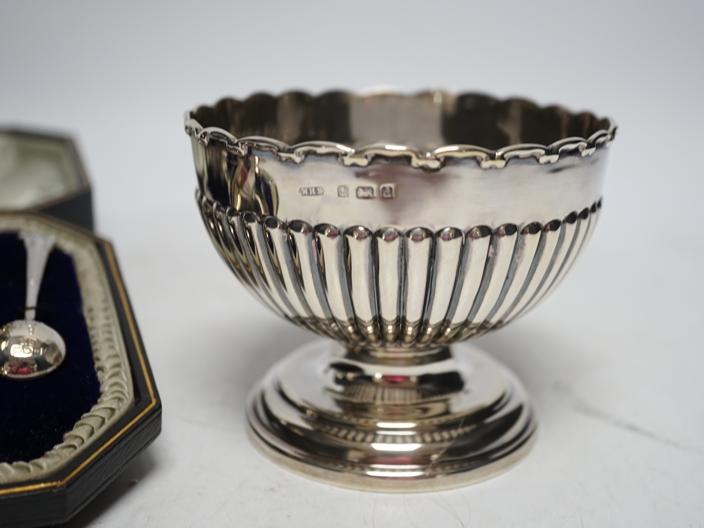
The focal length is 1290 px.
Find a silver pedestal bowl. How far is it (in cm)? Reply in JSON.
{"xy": [396, 267], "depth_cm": 30.2}
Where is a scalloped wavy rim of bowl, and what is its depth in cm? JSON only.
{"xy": [456, 126], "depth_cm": 39.1}
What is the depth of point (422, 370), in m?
0.346
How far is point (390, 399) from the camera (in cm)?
34.0
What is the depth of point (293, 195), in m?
0.299
